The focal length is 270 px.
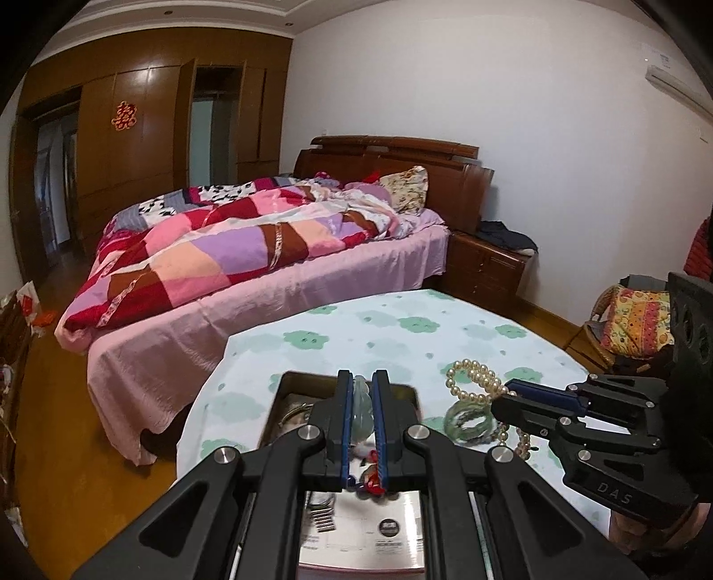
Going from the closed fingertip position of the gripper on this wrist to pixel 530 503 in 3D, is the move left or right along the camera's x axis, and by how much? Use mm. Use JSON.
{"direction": "right", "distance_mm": 45}

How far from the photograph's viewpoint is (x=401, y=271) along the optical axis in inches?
53.68

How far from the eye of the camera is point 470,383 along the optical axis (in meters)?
0.351

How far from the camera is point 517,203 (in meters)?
1.567

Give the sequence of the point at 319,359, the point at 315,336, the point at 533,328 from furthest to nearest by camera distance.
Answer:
the point at 533,328
the point at 315,336
the point at 319,359

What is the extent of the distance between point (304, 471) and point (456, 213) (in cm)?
185.2

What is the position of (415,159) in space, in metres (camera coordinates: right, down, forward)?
(0.412, -1.101, 1.797)

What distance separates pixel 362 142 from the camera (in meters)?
2.102

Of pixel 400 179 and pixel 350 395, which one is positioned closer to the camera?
pixel 350 395

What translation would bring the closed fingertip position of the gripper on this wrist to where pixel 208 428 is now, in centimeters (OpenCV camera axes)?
(-16.1, 9.5, 11.0)

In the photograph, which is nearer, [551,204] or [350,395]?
[350,395]

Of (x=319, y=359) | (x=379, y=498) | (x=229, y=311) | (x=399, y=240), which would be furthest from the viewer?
(x=399, y=240)

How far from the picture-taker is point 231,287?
793 mm

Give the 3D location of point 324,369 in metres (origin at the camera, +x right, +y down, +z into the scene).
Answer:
(-0.046, 0.080, 0.350)

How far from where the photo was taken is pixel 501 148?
58.42 inches

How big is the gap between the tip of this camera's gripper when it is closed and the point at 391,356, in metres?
0.263

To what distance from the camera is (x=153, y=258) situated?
703 mm

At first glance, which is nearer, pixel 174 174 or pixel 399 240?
pixel 399 240

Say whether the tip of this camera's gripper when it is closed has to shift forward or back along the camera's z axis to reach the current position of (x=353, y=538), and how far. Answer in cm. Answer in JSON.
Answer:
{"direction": "forward", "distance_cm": 3.6}

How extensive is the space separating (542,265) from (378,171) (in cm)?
140.8

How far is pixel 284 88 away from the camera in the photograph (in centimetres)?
261.9

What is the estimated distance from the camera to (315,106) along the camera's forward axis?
2459 mm

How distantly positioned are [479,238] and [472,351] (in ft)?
4.693

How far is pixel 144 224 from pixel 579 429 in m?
1.670

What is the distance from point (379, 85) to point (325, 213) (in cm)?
172.7

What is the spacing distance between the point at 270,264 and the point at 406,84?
2.057m

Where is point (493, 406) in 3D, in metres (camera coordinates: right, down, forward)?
(0.081, 0.059, 0.143)
